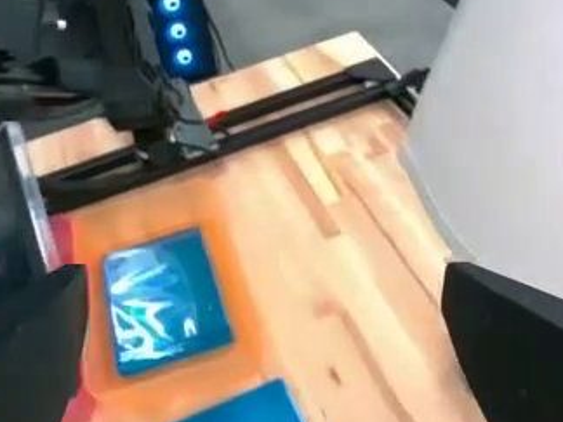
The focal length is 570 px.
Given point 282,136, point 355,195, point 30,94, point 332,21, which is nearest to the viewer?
point 30,94

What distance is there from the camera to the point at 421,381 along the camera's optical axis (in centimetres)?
60.0

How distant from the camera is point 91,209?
78.2 cm

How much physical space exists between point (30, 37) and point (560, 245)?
31.5 centimetres

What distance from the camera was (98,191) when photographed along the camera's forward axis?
78.2 centimetres

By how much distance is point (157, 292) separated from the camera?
0.68 metres

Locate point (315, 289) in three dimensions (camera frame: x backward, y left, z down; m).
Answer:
(-0.681, -0.038, 0.092)

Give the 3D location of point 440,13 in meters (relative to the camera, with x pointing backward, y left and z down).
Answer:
(-2.475, -0.673, -0.851)

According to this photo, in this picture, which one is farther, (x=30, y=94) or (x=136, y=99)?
(x=136, y=99)

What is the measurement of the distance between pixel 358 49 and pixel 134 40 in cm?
43.9

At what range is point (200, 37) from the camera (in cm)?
183.0

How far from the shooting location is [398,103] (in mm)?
873

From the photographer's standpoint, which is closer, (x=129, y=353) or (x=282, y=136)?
(x=129, y=353)

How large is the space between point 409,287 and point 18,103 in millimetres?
477

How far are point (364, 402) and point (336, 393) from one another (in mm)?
29

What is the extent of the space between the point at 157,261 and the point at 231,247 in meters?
0.10

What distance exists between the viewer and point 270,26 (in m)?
2.53

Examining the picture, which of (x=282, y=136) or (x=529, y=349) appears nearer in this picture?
(x=529, y=349)

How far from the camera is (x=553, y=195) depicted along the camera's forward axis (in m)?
0.29

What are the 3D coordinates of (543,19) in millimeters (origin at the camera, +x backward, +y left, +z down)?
(-263, -117, -86)

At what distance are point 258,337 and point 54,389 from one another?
0.57 meters

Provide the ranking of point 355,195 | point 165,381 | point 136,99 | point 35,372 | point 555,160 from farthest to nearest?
point 355,195, point 136,99, point 165,381, point 555,160, point 35,372

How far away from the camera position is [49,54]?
0.36 m
